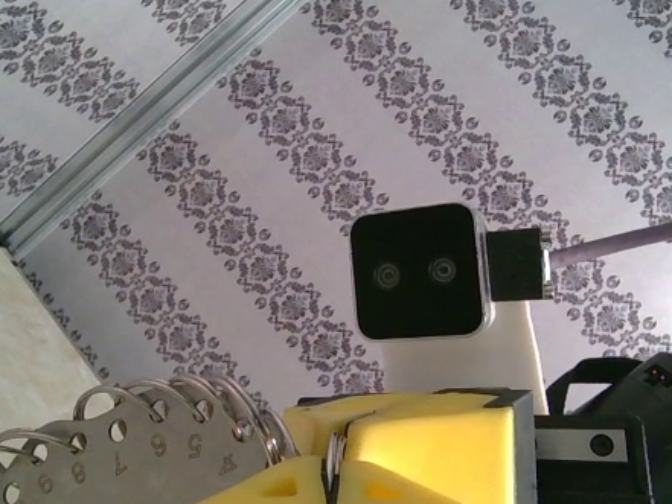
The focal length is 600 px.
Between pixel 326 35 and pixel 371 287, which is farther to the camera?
pixel 326 35

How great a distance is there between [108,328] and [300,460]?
2.330 feet

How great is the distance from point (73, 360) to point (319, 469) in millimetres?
617

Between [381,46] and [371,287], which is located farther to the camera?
[381,46]

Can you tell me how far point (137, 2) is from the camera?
595mm

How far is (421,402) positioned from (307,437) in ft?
0.110

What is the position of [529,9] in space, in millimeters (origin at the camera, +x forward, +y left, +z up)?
(696, -222, 277)

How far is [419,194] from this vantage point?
0.701 metres

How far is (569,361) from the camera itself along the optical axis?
26.29 inches

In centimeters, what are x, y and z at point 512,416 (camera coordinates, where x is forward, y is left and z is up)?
(11.5, -3.4, -3.2)

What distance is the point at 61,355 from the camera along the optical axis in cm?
61.8

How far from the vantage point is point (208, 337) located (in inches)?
28.45

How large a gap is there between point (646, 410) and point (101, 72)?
61.1 centimetres

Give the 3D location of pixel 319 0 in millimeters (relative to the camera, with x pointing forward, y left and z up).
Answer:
(729, 20, 302)

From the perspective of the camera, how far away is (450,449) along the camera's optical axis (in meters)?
0.106

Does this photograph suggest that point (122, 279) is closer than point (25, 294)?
No

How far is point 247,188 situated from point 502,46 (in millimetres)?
339

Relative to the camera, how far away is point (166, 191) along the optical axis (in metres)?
0.741

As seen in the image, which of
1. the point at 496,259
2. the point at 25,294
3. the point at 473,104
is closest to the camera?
the point at 496,259

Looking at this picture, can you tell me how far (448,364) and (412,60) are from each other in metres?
0.588

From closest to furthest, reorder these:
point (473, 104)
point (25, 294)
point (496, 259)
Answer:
point (496, 259)
point (25, 294)
point (473, 104)

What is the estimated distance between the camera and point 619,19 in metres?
0.682

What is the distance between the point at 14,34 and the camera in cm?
52.0
